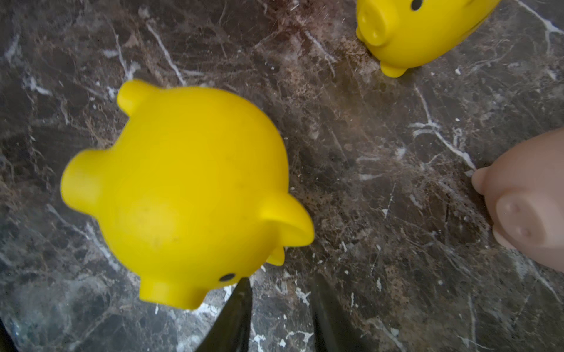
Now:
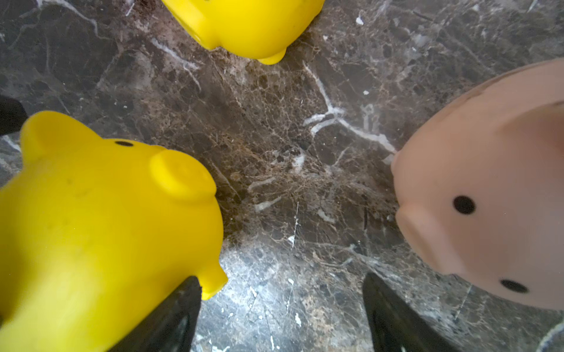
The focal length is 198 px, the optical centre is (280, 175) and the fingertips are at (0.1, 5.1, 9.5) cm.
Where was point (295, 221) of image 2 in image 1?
[390, 197]
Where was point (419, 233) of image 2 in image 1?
[531, 207]
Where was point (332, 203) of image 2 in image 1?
[422, 193]
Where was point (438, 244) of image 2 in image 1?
[548, 217]
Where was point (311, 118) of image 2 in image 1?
[414, 123]
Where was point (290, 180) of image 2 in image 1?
[392, 164]
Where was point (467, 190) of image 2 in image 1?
out of view
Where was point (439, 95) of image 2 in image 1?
[509, 139]
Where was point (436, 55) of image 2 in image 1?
[509, 111]
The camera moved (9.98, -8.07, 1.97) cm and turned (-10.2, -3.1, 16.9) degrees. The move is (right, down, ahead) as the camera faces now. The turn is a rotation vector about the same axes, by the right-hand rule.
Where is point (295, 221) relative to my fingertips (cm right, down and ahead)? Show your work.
In image 1: (390, 197)
Lens distortion: small
With the camera's turn undone = (390, 197) rotated by (10.2, 3.1, -16.9) degrees = (402, 126)
Shift in x = 402 − 295 = 107 px
Pixels from centre = 402 − 280 = 122 px
Depth = (focal length × move right − pixels from centre × move ahead) ÷ shift = (198 × 9.98 − 122 × 1.97) ÷ 107 = (1976.04 − 240.34) ÷ 107 = 1735.7 ÷ 107 = 16.2 cm
Right of the camera ≈ 1.2 cm
Down from the camera ≈ 3.6 cm
From the fingertips = (right, down, depth) − fingertips = (1.2, 3.6, 16.2) − (0.1, 5.1, 9.5) = (1.1, -1.5, 6.7) cm
Between the fingers? no
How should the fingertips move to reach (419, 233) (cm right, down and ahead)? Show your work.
In image 1: (531, 207)
Lens distortion: small
With the camera's turn undone = (531, 207) rotated by (10.2, 3.1, -16.9) degrees = (560, 90)
Shift in y = 90 − 233 = -143 px
Pixels from centre = 90 − 175 = -85 px
Depth = (focal length × move down − pixels from centre × move ahead) ÷ shift = (198 × (-8.07) − (-85) × 1.97) ÷ (-143) = (-1597.86 − (-167.45)) ÷ (-143) = -1430.41 ÷ (-143) = 10.0 cm
Right of the camera = (x − centre x) × depth ÷ focal length = (419 − 280) × 10.0 ÷ 198 = 7.0 cm
Down from the camera = (y − centre y) × depth ÷ focal length = (233 − 175) × 10.0 ÷ 198 = 2.9 cm
From the fingertips = (right, down, depth) − fingertips = (7.0, 2.9, 10.0) − (0.1, 5.1, 9.5) = (6.9, -2.2, 0.5) cm
Between the fingers? no
